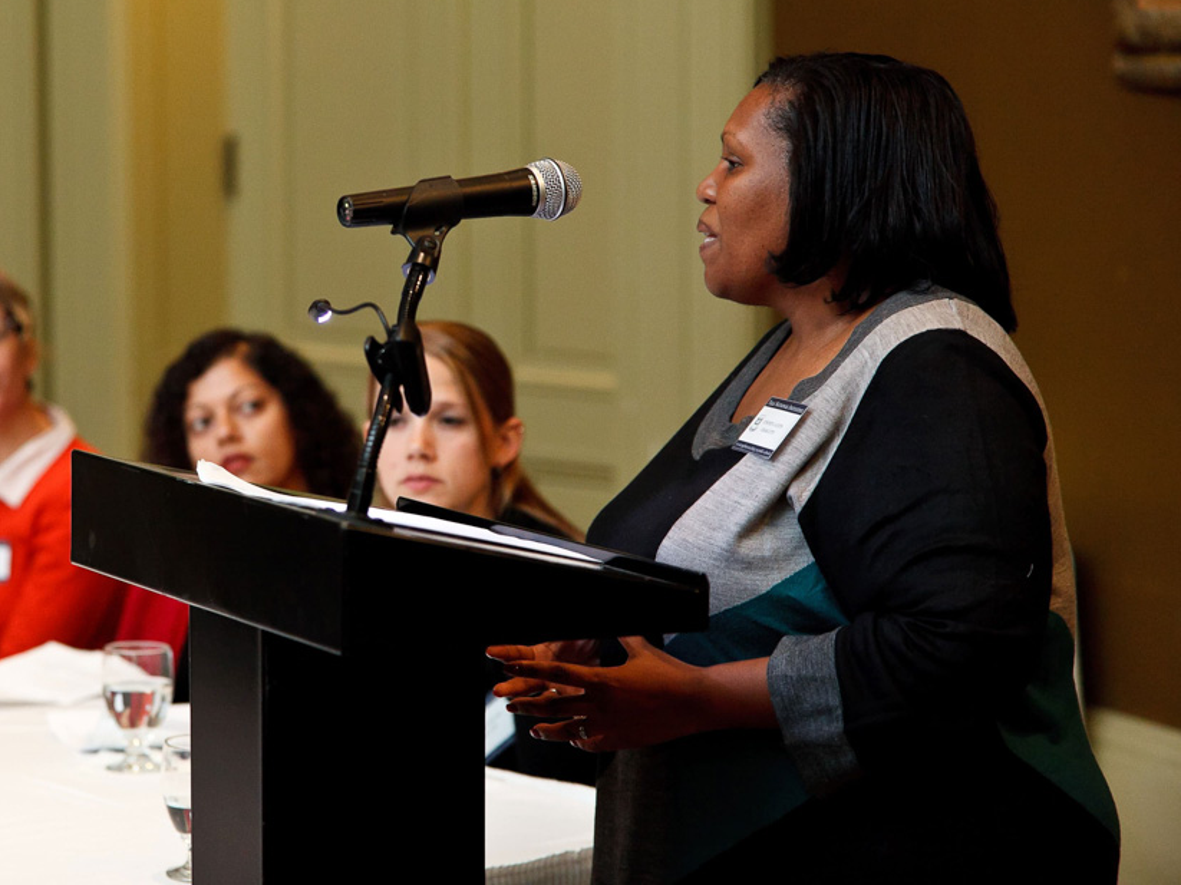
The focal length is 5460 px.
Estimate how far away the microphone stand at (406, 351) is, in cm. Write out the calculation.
Edge pixels: (427, 179), (363, 515)
Actual size parallel to the image plane ~ 29.9 cm
Apparent size = sqrt((427 - 363)**2 + (515 - 179)**2) = 342 px
Distance = focal length * actual size / apparent size = 5460 * 29.9 / 342 = 477.4 cm
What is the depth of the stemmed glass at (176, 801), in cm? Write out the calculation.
Edge pixels: (176, 735), (177, 880)
Actual size parallel to the image plane ~ 14.1 cm
Apparent size = sqrt((177 - 176)**2 + (880 - 735)**2) = 145 px
Distance = focal length * actual size / apparent size = 5460 * 14.1 / 145 = 530.9 cm
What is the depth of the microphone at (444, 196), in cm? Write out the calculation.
Edge pixels: (336, 209), (582, 185)
Actual size parallel to the image plane ~ 21.8 cm
Apparent size = sqrt((582 - 336)**2 + (209 - 185)**2) = 247 px
Distance = focal length * actual size / apparent size = 5460 * 21.8 / 247 = 481.9 cm
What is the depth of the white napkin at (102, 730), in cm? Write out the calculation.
Edge pixels: (48, 726), (189, 726)
Actual size parallel to the image plane ~ 14.2 cm
Apparent size = 189 - 48 = 141 px
Distance = focal length * actual size / apparent size = 5460 * 14.2 / 141 = 549.9 cm
